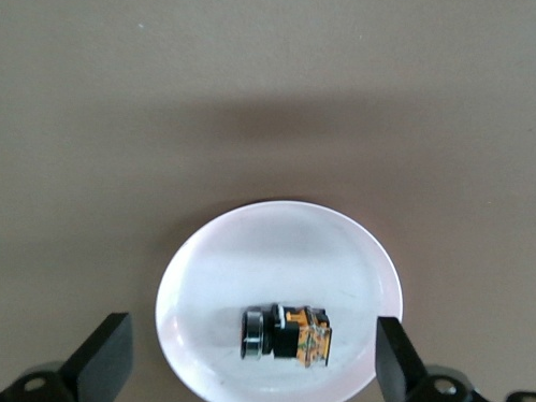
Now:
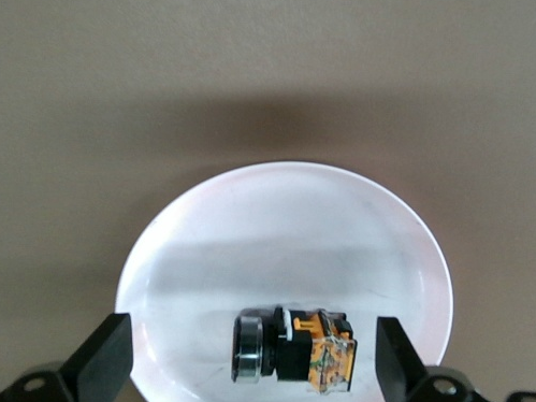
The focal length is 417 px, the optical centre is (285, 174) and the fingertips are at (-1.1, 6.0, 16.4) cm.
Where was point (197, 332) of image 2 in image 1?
[213, 324]
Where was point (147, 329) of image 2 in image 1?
[177, 321]
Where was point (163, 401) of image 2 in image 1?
[189, 376]
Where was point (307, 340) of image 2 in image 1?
[296, 328]
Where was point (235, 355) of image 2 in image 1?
[243, 339]
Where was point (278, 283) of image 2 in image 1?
[274, 286]
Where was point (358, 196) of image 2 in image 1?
[333, 223]
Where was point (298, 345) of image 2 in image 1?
[289, 332]
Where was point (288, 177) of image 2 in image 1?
[282, 210]
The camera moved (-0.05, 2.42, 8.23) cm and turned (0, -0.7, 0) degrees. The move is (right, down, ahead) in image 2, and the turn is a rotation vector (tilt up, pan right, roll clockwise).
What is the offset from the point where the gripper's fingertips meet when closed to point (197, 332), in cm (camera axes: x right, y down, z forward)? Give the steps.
In image 1: (213, 324)
Lens distortion: small
Without the rotation = (213, 324) rotated by (0, 0.7, 0) degrees = (218, 324)
Disparity in x = 218 − 197 = 21 px
Pixels from centre = 218 − 285 = -67 px
Depth = (focal length × move right − pixels from centre × move ahead) ÷ disparity = (417 × (-0.05) − (-67) × 8.23) ÷ 21 = (-20.85 − (-551.41)) ÷ 21 = 530.56 ÷ 21 = 25.3 cm
Right of the camera = (x − centre x) × depth ÷ focal length = (197 − 285) × 25.3 ÷ 417 = -5.3 cm
Down from the camera = (y − centre y) × depth ÷ focal length = (332 − 174) × 25.3 ÷ 417 = 9.6 cm
Offset = (right, down, depth) − fingertips = (-5.3, 9.6, 25.3) − (-1.1, 6.0, 16.4) = (-4.2, 3.6, 8.9) cm
Between the fingers? no
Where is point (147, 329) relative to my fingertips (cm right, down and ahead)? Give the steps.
In image 1: (177, 321)
Lens distortion: small
Without the rotation = (177, 321) rotated by (0, 0.7, 0) degrees = (182, 321)
Disparity in x = 182 − 147 = 35 px
Pixels from centre = 182 − 285 = -103 px
Depth = (focal length × move right − pixels from centre × move ahead) ÷ disparity = (417 × (-0.05) − (-103) × 8.23) ÷ 35 = (-20.85 − (-847.69)) ÷ 35 = 826.84 ÷ 35 = 23.6 cm
Right of the camera = (x − centre x) × depth ÷ focal length = (147 − 285) × 23.6 ÷ 417 = -7.8 cm
Down from the camera = (y − centre y) × depth ÷ focal length = (329 − 174) × 23.6 ÷ 417 = 8.8 cm
Offset = (right, down, depth) − fingertips = (-7.8, 8.8, 23.6) − (-1.1, 6.0, 16.4) = (-6.7, 2.8, 7.2) cm
Between the fingers? no
